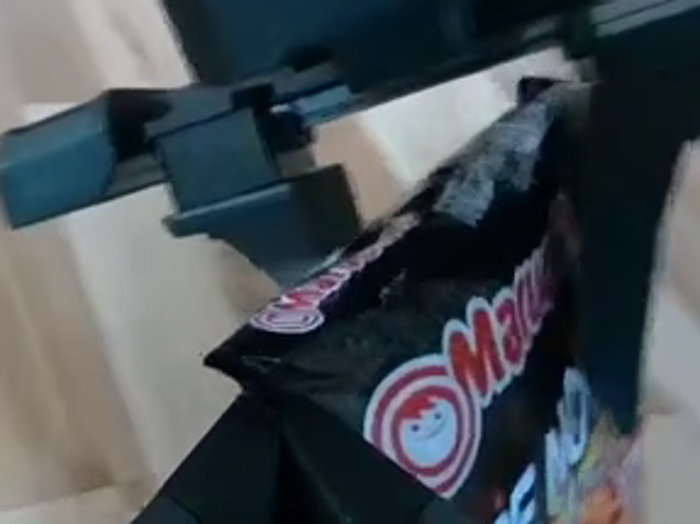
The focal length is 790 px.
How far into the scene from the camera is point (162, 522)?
0.215ft

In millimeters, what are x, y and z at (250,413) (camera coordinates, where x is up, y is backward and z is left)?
(-19, -96, 12)

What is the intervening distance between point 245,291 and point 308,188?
0.087 m

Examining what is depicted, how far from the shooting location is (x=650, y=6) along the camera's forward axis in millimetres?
130

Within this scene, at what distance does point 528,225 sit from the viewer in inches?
5.95

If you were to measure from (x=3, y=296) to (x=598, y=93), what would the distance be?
157mm

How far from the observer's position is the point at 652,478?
256 mm

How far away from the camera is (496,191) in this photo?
148 millimetres

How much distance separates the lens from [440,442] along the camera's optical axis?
122 millimetres

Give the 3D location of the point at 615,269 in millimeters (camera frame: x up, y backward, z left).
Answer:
(-2, -156, -48)

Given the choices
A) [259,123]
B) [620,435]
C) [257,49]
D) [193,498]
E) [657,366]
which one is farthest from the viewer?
[657,366]

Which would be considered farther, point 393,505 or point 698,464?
point 698,464

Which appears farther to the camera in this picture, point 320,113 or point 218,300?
point 218,300

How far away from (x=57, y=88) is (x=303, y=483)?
23.2 cm

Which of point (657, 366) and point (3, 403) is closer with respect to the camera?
point (3, 403)

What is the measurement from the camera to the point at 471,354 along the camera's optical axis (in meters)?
0.132

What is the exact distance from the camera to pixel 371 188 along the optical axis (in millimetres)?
301

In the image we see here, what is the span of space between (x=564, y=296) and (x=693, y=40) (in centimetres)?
5.0

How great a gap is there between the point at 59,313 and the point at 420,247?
0.407 ft

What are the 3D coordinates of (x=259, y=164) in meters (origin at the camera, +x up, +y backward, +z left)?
(0.019, -0.152, 0.018)

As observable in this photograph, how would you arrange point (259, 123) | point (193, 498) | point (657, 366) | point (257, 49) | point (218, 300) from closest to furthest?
point (193, 498) → point (257, 49) → point (259, 123) → point (218, 300) → point (657, 366)

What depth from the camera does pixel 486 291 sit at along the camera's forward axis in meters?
0.138

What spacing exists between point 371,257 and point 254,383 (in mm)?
32
